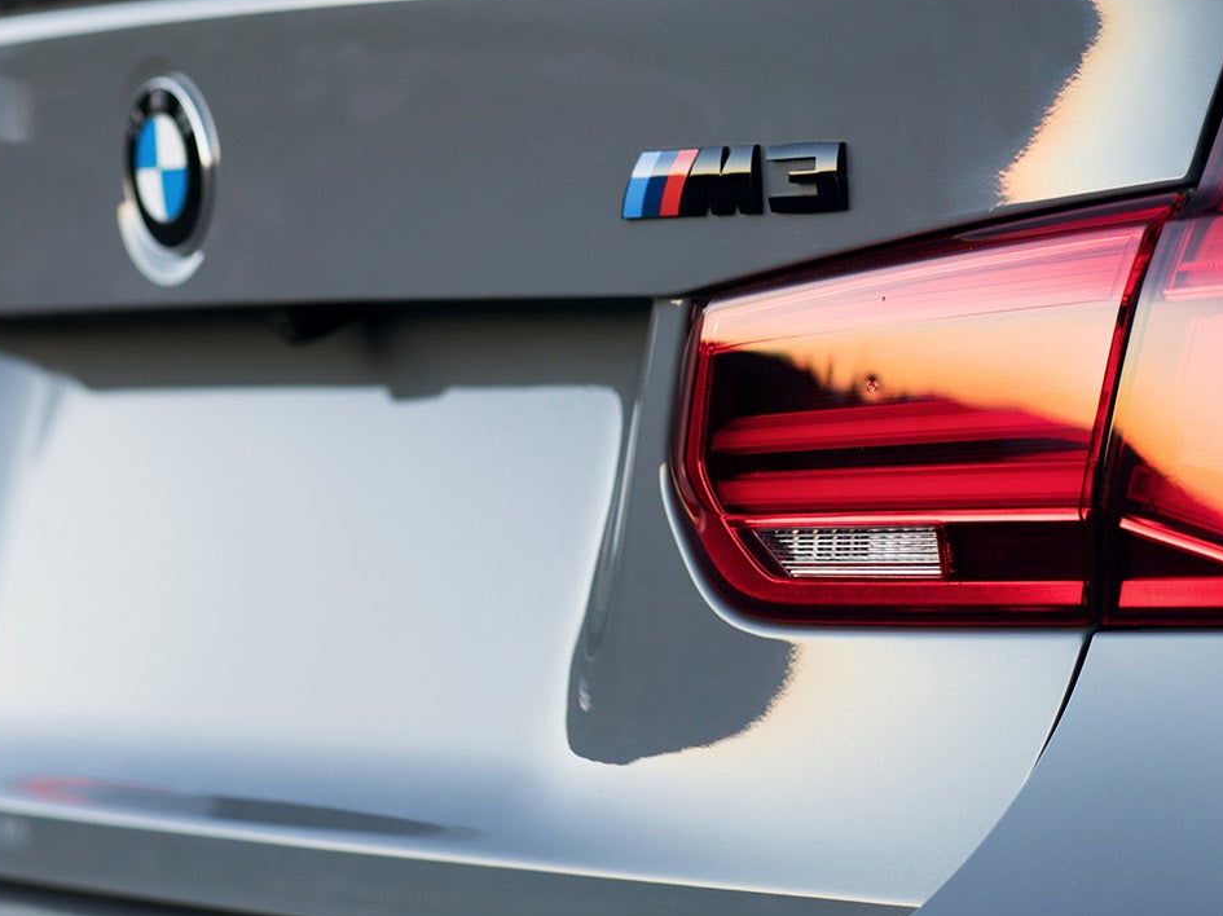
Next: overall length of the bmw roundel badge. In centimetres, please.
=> 8 cm.
